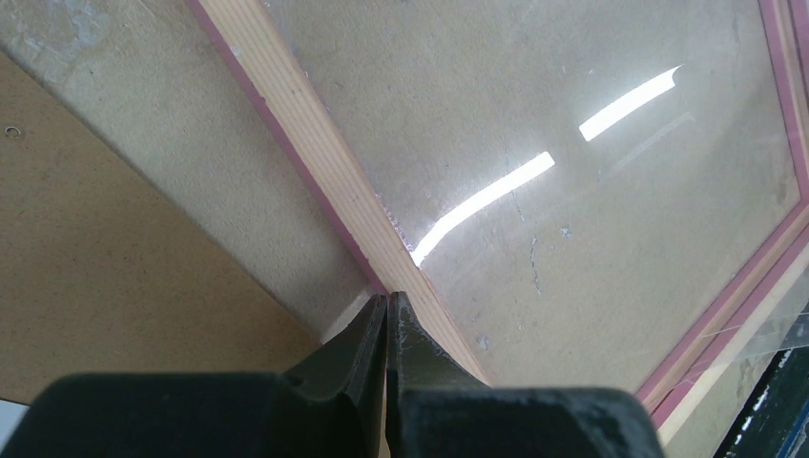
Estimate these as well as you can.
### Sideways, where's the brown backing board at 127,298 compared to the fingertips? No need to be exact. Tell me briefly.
8 centimetres to the left or so.

